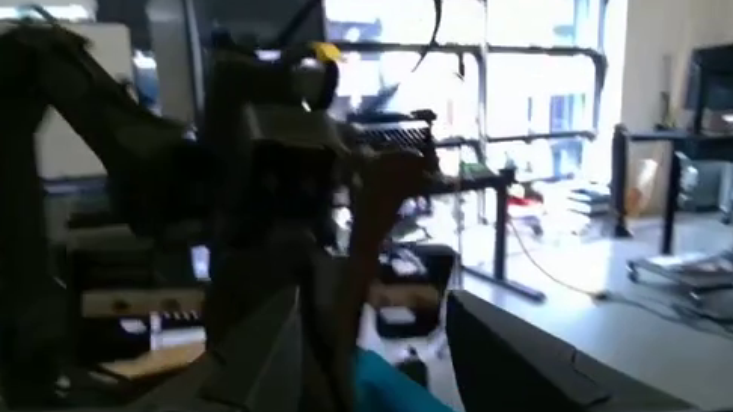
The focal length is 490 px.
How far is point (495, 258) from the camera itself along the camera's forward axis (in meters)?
3.454

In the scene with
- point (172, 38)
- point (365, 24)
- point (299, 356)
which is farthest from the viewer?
point (365, 24)

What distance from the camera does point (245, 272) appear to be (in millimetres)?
207

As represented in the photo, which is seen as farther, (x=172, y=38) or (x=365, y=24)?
(x=365, y=24)

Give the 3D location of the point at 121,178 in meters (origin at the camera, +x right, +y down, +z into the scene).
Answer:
(-0.164, -0.018, 0.319)

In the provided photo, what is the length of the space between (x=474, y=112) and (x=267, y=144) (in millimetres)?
4140

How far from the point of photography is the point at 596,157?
499.1cm

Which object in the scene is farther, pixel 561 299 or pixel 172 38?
pixel 561 299

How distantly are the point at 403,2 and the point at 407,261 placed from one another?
155.10 inches

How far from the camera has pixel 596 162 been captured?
5.000m

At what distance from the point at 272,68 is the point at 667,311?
3185mm

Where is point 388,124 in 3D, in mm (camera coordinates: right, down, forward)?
(101, -387, 2352)

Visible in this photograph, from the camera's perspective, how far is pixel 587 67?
4.836 meters

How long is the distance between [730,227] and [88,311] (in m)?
4.857

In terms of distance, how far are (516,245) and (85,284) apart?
4.086 m

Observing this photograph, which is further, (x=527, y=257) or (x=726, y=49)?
(x=527, y=257)

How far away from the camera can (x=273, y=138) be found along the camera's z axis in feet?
0.716

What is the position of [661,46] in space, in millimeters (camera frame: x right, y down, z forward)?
(2804, -1522, 4821)

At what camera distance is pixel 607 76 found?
486.5 cm

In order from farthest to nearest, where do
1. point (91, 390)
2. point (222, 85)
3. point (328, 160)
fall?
point (91, 390) → point (222, 85) → point (328, 160)

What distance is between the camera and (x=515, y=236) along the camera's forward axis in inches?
161.29

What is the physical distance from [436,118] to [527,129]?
2.401m

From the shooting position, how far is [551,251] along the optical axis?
3.956 metres
